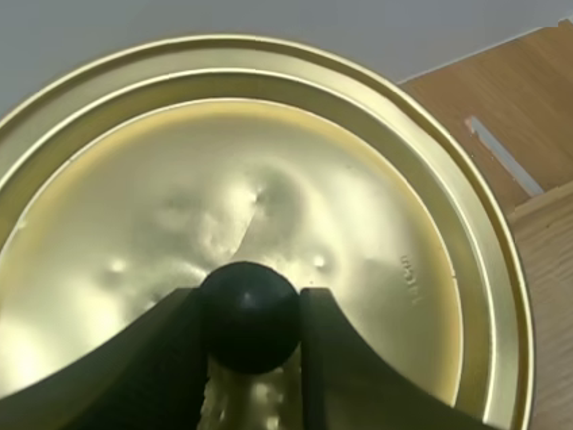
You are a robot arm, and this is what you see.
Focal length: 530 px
Q: depth from camera for the lid @ (138, 206)
Use inches. A rough figure will do. Leave out the unit.
A: 6
Q: How far does the camera sit from the spot at (284, 187)? Use inches. A rough figure will do. Leave out the unit.
A: 6
Q: Farther one, the spot at (239, 138) or the spot at (42, 3)?
A: spot at (42, 3)
Q: Distance to the spot at (256, 31) exceeds distance to the spot at (229, 350) by how much? Use inches. A rough figure will do. Leave out the unit.
A: 8
Q: So how far away from us is the spot at (96, 263) in this picture? Use inches. A rough figure will do. Leave out the unit.
A: 6
Q: Estimate the camera's range to the spot at (10, 375). Use inches. A rough figure will do. Leave out the unit.
A: 5
Q: Give me the direct distance from the spot at (256, 31) to the lid @ (138, 206). Use inches. A rough figure will do. Leave out the unit.
A: 8
